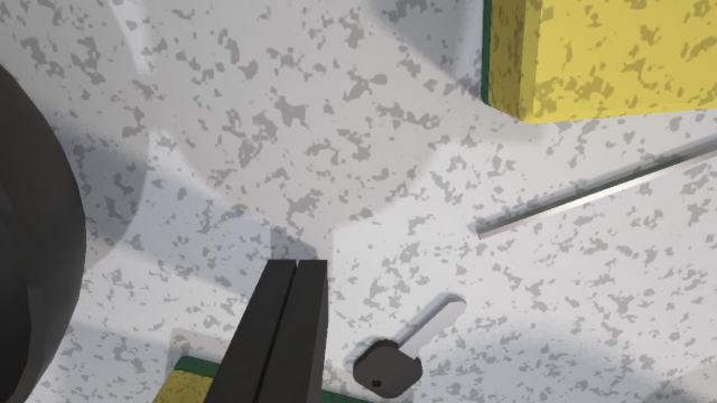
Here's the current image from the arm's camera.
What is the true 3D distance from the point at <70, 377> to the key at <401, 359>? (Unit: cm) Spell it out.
thirteen centimetres

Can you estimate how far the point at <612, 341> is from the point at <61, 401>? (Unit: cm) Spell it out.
twenty-two centimetres

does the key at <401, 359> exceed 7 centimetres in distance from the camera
yep

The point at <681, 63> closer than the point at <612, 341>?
yep

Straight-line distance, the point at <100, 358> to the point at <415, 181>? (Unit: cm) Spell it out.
fourteen centimetres

